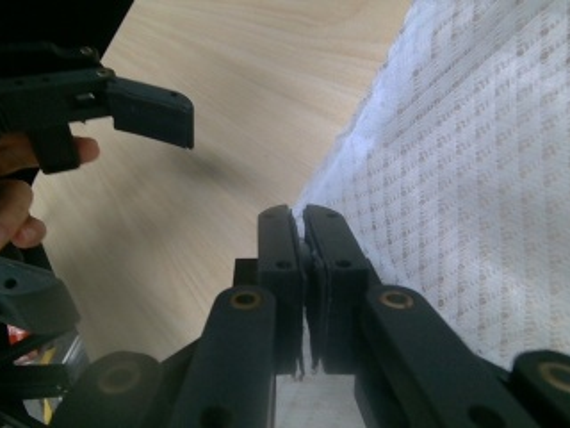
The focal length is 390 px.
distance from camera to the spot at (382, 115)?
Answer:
The camera is 14.3 centimetres from the spot at (382, 115).
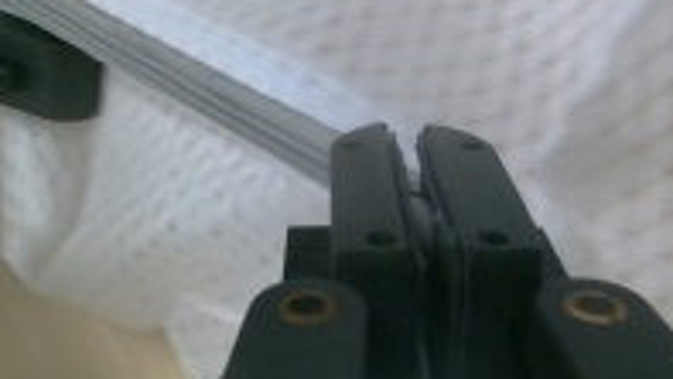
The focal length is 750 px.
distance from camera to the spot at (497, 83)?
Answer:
The camera is 15.9 centimetres from the spot at (497, 83).
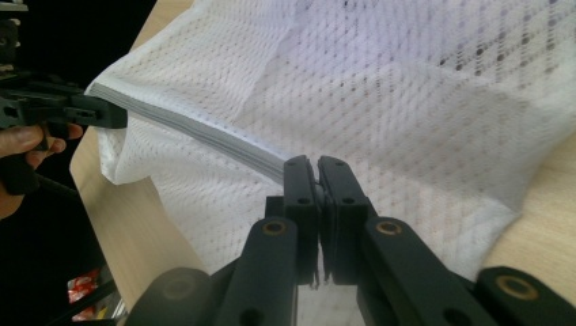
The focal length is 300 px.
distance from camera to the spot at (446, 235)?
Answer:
The camera is 12.2 centimetres from the spot at (446, 235).
